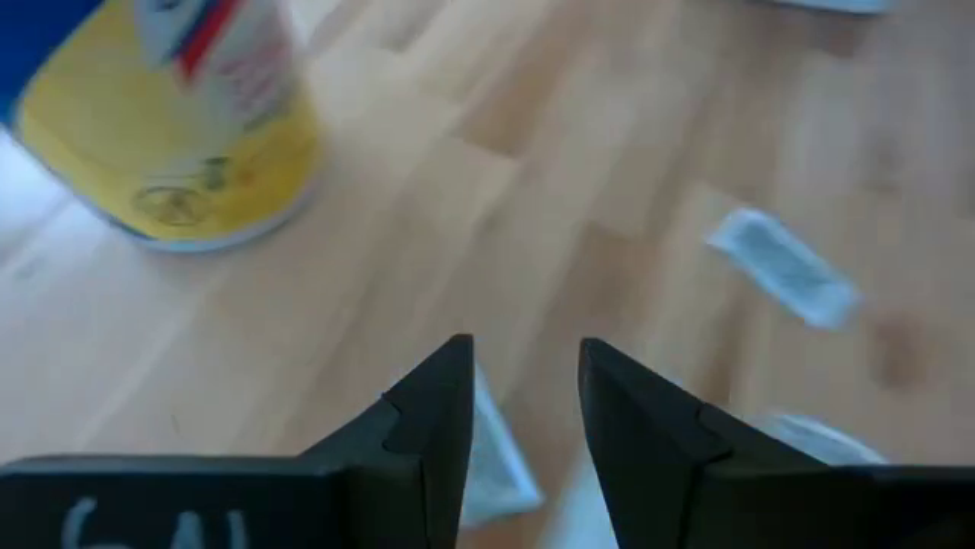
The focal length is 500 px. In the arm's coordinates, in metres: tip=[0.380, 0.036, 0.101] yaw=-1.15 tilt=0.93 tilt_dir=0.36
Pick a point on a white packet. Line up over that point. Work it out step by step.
White packet: at (777, 267)
Going straight down, the gripper lands at: (499, 464)
Gap right in the picture ≈ 0.133 m
Gap up in the picture ≈ 0.089 m
Picture right, in the arm's axes = (cos(yaw), sin(yaw)) = (cos(-1.15), sin(-1.15)) = (0.408, -0.913)
Picture up, in the arm's axes = (-sin(yaw), cos(yaw)) = (0.913, 0.408)
Move = gap right × picture right + gap up × picture up = 0.133 × (0.408, -0.913) + 0.089 × (0.913, 0.408) = (0.136, -0.085) m
Target = tip + move = (0.380, 0.036) + (0.136, -0.085) = (0.516, -0.049) m
Length of the move = √(0.136² + (-0.085)²) = 0.160 m
Lined up to begin with (within 0.02 m)? 0.160 ≥ 0.02, so no
